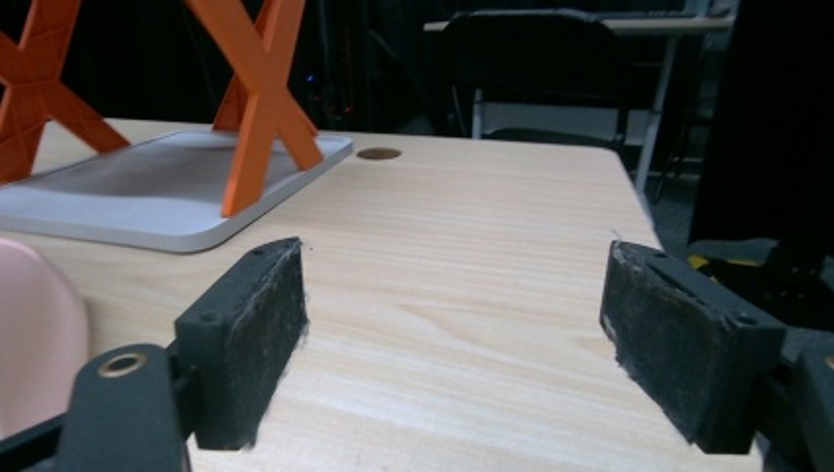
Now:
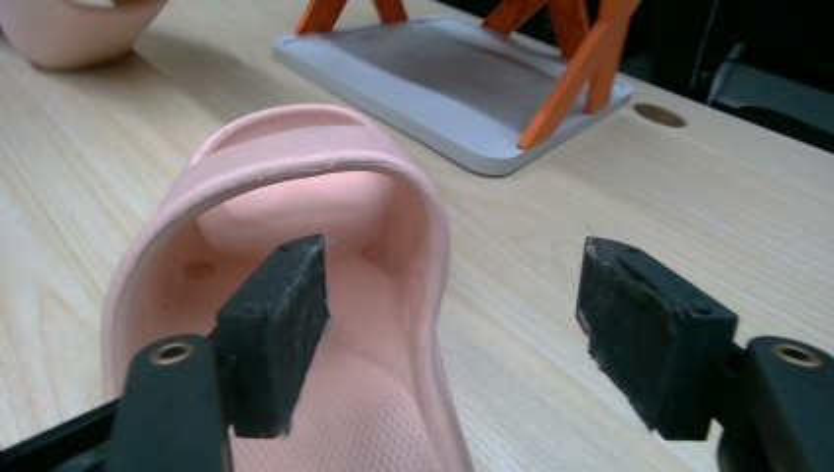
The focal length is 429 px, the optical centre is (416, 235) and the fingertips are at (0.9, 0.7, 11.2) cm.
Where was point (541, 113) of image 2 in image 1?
[231, 181]
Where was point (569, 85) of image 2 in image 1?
[247, 151]
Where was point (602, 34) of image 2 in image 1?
[257, 104]
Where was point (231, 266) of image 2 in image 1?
out of view
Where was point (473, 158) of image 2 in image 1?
[177, 241]
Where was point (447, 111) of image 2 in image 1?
[152, 209]
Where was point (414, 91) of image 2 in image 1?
[117, 203]
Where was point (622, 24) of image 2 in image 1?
[284, 93]
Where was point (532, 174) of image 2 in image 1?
[248, 235]
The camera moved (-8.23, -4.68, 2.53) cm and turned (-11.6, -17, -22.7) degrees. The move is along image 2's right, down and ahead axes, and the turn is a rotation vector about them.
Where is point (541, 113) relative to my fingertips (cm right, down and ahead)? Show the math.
In image 1: (231, 181)
Lens distortion: small
With the camera's turn undone = (231, 181) rotated by (11.6, 17, 22.7) degrees = (410, 55)
Disparity in x = 410 - 541 = -131 px
Pixels from centre = 410 - 416 = -6 px
Depth = (focal length · move right - pixels from centre · move ahead) / disparity = (429 · (-8.23) - (-6) · 2.53) / (-131) = (-3530.67 - (-15.18)) / (-131) = -3515.49 / (-131) = 26.8 cm
Right of the camera = (x - centre x) · depth / focal length = (541 - 416) · 26.8 / 429 = 7.8 cm
Down from the camera = (y - centre y) · depth / focal length = (113 - 235) · 26.8 / 429 = -7.6 cm
Offset = (right, down, depth) - fingertips = (7.8, -7.6, 26.8) - (0.9, 0.7, 11.2) = (6.9, -8.3, 15.6) cm
Between the fingers? no
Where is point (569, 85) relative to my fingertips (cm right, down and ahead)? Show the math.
In image 1: (247, 151)
Lens distortion: small
With the camera's turn undone = (247, 151) rotated by (11.6, 17, 22.7) degrees = (435, 29)
Disparity in x = 435 - 569 = -134 px
Pixels from centre = 435 - 416 = 19 px
Depth = (focal length · move right - pixels from centre · move ahead) / disparity = (429 · (-8.23) - 19 · 2.53) / (-134) = (-3530.67 - 48.07) / (-134) = -3578.74 / (-134) = 26.7 cm
Right of the camera = (x - centre x) · depth / focal length = (569 - 416) · 26.7 / 429 = 9.5 cm
Down from the camera = (y - centre y) · depth / focal length = (85 - 235) · 26.7 / 429 = -9.3 cm
Offset = (right, down, depth) - fingertips = (9.5, -9.3, 26.7) - (0.9, 0.7, 11.2) = (8.6, -10.0, 15.5) cm
Between the fingers? no
